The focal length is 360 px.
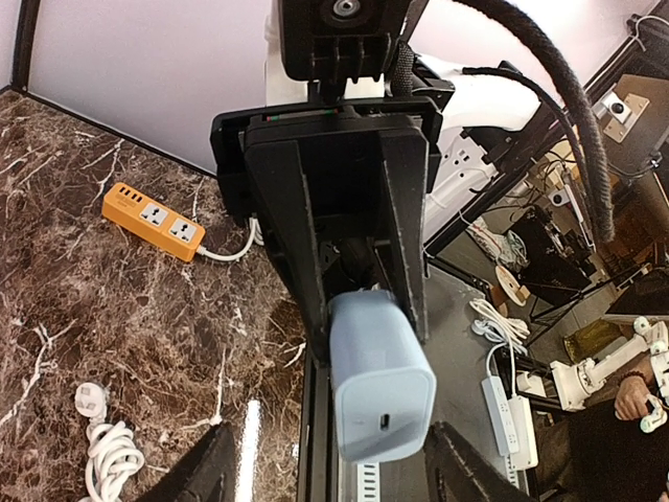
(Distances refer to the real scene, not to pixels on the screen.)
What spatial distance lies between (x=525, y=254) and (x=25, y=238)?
3.838 m

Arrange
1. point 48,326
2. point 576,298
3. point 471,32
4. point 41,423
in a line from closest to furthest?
point 41,423 < point 48,326 < point 471,32 < point 576,298

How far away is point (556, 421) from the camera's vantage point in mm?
797

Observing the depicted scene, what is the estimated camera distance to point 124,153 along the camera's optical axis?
0.548 metres

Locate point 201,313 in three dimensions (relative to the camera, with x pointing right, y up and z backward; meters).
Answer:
(-0.168, -0.082, -0.459)

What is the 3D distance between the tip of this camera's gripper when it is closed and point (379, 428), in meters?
0.014

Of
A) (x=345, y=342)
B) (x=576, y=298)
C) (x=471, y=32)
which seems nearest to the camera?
(x=345, y=342)

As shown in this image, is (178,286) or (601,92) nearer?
(178,286)

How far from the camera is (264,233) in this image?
0.547ft

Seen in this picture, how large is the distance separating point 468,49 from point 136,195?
1.971 feet

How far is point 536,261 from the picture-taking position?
317.8 cm

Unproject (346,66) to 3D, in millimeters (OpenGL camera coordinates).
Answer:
(6, 57, -101)

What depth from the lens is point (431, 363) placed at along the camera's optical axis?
2.088ft

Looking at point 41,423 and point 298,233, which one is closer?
point 298,233

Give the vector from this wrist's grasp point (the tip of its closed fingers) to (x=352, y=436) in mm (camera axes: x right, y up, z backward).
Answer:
(6, 0, -4)

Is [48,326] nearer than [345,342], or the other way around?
[345,342]

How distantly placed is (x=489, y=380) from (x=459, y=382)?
80mm

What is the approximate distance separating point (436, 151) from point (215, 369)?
374mm

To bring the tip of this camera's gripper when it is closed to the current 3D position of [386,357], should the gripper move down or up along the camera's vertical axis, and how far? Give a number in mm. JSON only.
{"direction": "up", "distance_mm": 26}

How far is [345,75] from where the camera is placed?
0.105 meters

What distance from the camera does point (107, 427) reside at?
27.4cm

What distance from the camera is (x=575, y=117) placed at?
0.074 meters

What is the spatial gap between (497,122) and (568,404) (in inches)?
33.94

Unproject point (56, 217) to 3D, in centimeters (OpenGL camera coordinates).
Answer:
(-37.9, 5.0, -40.6)

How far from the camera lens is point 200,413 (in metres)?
0.374

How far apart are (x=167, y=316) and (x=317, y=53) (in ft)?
1.356

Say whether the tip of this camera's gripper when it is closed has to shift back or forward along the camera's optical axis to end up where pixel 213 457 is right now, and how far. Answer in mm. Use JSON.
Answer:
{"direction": "back", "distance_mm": 22}
